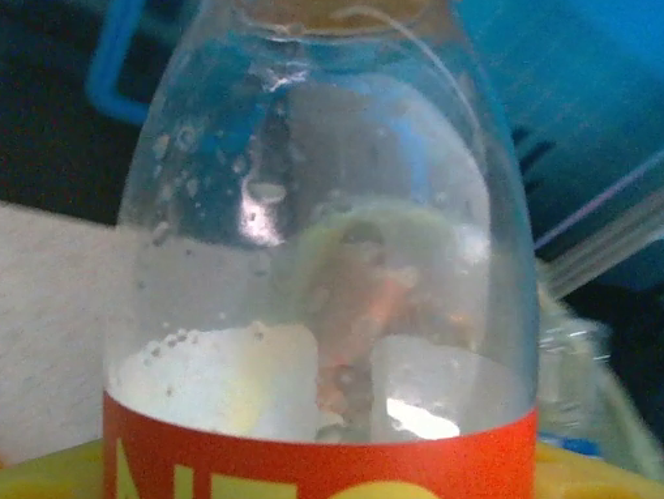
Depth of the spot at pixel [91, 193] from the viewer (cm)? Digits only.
49.1
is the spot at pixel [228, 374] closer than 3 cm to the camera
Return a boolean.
False
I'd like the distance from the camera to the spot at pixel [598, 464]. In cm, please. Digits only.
7.9
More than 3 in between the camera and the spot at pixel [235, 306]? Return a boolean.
False
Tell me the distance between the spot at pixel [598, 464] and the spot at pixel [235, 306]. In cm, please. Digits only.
6.2
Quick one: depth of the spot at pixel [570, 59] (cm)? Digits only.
48.5
